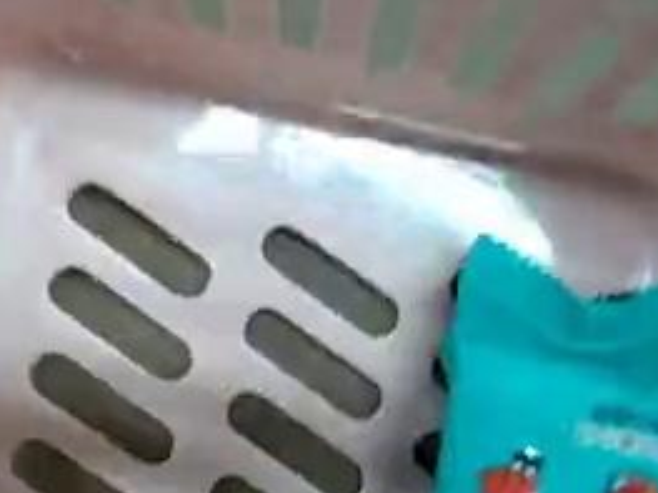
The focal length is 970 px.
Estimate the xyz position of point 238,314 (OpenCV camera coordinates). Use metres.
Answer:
(-0.019, 0.015, 0.210)

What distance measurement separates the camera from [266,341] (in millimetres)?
209

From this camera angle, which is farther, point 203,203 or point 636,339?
point 203,203

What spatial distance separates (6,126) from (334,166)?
69mm

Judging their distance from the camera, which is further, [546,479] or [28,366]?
[28,366]

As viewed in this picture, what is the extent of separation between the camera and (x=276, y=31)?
0.603ft

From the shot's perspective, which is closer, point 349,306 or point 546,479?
point 546,479

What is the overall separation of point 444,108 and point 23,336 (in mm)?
101

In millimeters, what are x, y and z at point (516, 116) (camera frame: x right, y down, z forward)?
(38, -26, 195)

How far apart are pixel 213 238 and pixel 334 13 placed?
62 mm

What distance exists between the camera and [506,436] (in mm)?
173

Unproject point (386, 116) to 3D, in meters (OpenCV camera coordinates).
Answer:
(0.012, -0.027, 0.205)

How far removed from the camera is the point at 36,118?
0.699ft

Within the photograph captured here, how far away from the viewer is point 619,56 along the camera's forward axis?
6.22 inches

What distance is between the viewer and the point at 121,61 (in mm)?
209

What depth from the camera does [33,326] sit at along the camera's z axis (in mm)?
211

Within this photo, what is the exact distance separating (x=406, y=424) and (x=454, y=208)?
47 mm

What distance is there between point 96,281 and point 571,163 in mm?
104

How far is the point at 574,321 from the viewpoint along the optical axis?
0.585 feet

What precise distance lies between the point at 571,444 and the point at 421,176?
0.07m

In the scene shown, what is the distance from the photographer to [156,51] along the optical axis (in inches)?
8.02
